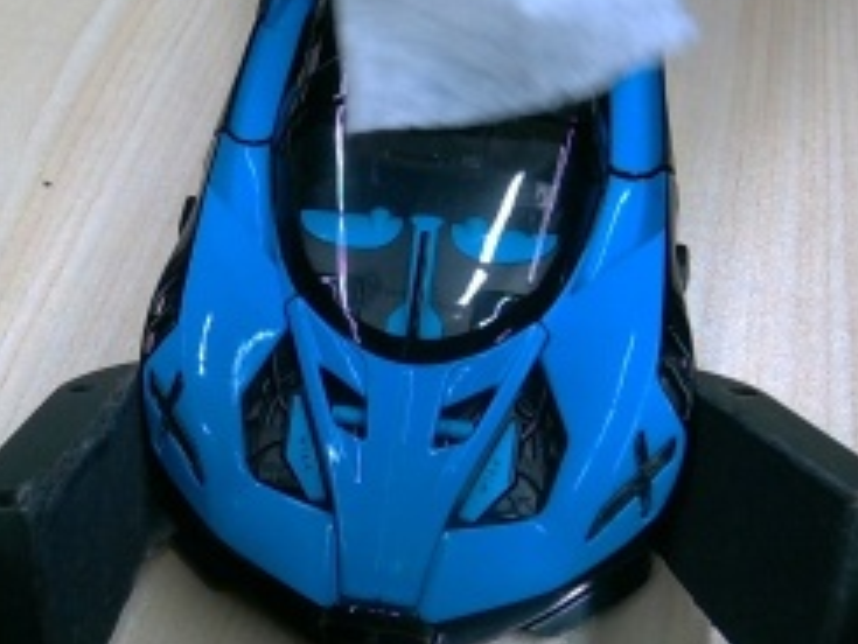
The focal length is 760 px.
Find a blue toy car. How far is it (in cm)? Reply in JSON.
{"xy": [418, 355], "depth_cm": 8.1}
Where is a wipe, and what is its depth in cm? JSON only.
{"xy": [488, 29], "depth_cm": 9.5}
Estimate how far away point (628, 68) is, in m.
0.086
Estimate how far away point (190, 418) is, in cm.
8.3
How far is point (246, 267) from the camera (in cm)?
8.5
